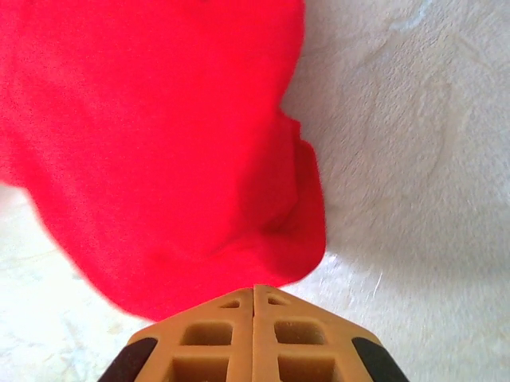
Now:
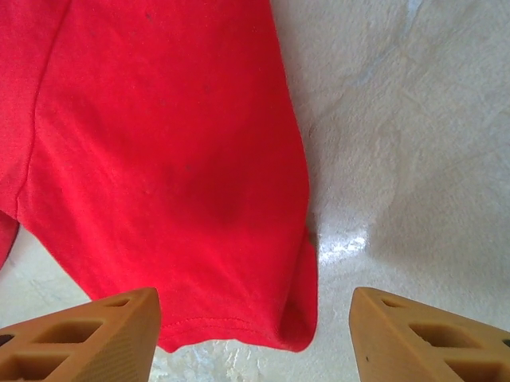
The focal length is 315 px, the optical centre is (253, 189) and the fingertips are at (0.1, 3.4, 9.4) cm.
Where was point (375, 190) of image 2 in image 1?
[414, 155]
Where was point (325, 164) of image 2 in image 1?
[357, 124]
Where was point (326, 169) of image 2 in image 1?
[358, 130]
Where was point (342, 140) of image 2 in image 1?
[380, 95]
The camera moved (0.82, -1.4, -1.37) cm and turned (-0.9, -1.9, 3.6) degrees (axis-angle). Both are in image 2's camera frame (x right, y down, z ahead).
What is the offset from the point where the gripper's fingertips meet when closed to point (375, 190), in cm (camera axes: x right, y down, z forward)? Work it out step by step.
In image 1: (414, 155)
Lens distortion: small
With the camera's turn undone = (414, 155) rotated by (0.9, 1.9, -3.6) degrees = (425, 139)
Parallax in y = 139 - 190 = -51 px
Pixels from centre = 139 - 189 = -50 px
Depth = (focal length * move down - pixels from centre * move ahead) / parallax = (315 * (-1.4) - (-50) * (-1.37)) / (-51) = (-441 - 68.5) / (-51) = -509.5 / (-51) = 10.0 cm
Right of the camera = (x - centre x) * depth / focal length = (375 - 253) * 10.0 / 315 = 3.9 cm
Down from the camera = (y - centre y) * depth / focal length = (190 - 189) * 10.0 / 315 = 0.0 cm
Offset = (right, down, depth) - fingertips = (3.9, 0.0, 10.0) - (0.1, 3.4, 9.4) = (3.8, -3.4, 0.6) cm
Between the fingers? no
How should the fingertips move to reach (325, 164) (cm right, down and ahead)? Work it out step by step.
In image 1: (357, 124)
Lens distortion: small
With the camera's turn undone = (357, 124) rotated by (0.9, 1.9, -3.6) degrees = (365, 111)
Parallax in y = 111 - 164 = -53 px
Pixels from centre = 111 - 189 = -78 px
Depth = (focal length * move down - pixels from centre * move ahead) / parallax = (315 * (-1.4) - (-78) * (-1.37)) / (-53) = (-441 - 106.86) / (-53) = -547.86 / (-53) = 10.3 cm
Right of the camera = (x - centre x) * depth / focal length = (325 - 253) * 10.3 / 315 = 2.4 cm
Down from the camera = (y - centre y) * depth / focal length = (164 - 189) * 10.3 / 315 = -0.8 cm
Offset = (right, down, depth) - fingertips = (2.4, -0.8, 10.3) - (0.1, 3.4, 9.4) = (2.3, -4.2, 0.9) cm
Between the fingers? no
